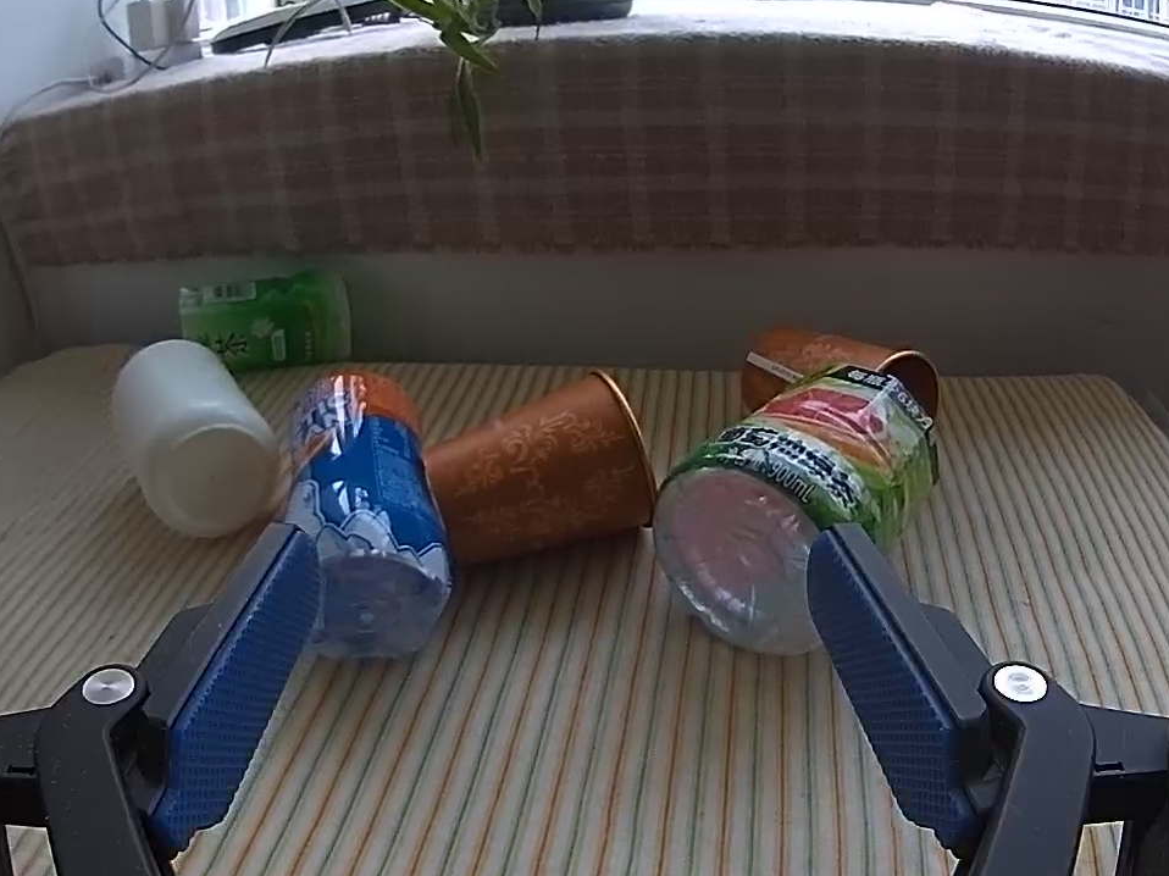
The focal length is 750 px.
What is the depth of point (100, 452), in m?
0.390
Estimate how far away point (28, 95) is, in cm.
54.1
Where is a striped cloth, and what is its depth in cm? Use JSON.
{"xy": [615, 854], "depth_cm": 18.6}
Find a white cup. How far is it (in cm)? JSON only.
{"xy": [209, 464], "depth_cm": 30.5}
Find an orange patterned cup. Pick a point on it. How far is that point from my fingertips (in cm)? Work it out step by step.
Where the fingertips would meet: pixel (571, 536), depth ≈ 12.9 cm
Orange patterned cup: pixel (561, 469), depth ≈ 28.6 cm
Forward = object depth − fingertip depth = 28.6 − 12.9 = 15.7 cm
Right of the fingertips ≈ -0.2 cm
Down from the fingertips ≈ 1.7 cm
Straight-line distance = √(forward² + right² + down²) = √(15.7² + (-0.2)² + 1.7²) = 15.8 cm
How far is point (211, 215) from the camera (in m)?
0.496
